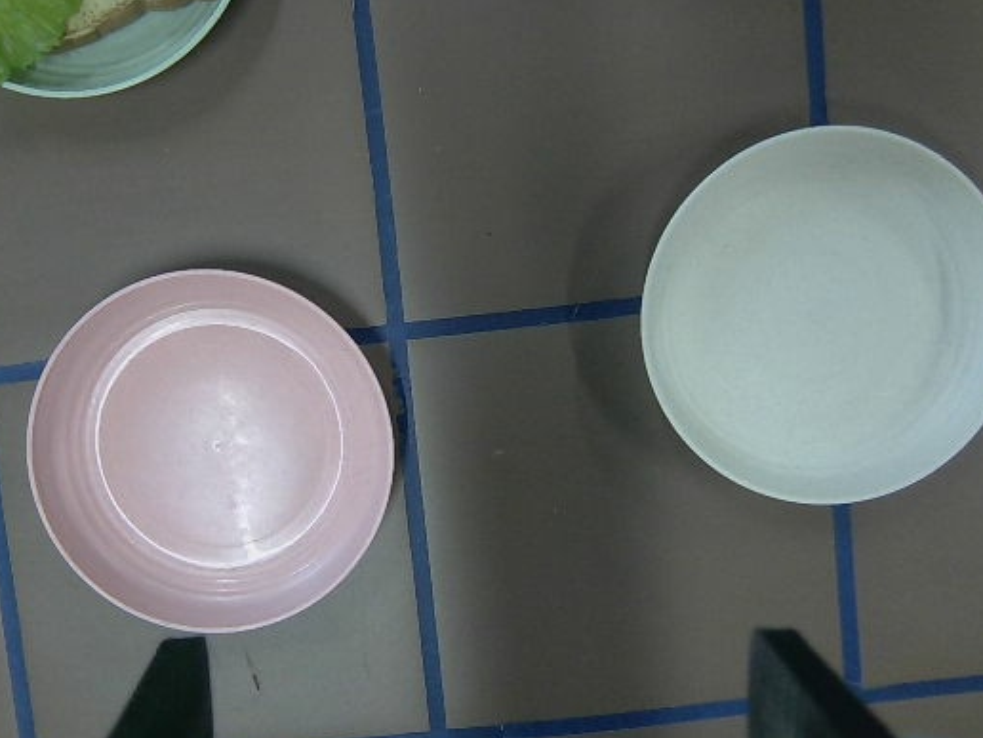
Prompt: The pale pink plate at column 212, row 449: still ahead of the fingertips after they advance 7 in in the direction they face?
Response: Yes

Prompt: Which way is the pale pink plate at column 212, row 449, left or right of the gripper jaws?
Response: Left, as far as I can tell.

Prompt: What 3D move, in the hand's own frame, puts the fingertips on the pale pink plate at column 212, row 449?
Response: Move 4.9 in to the left, 1.8 in down and 13.4 in forward.

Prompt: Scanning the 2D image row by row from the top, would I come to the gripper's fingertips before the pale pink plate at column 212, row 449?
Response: No.

